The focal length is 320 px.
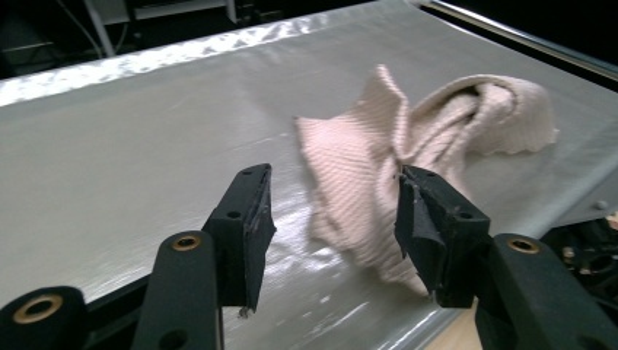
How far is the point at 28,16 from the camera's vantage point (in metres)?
1.806

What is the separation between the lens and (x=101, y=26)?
68.03 inches

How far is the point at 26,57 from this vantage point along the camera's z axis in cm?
185.5

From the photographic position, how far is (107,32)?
70.85 inches

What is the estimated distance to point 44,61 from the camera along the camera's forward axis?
183.7cm

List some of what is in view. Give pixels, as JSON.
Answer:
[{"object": "crumpled pale pink cloth", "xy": [408, 137]}]
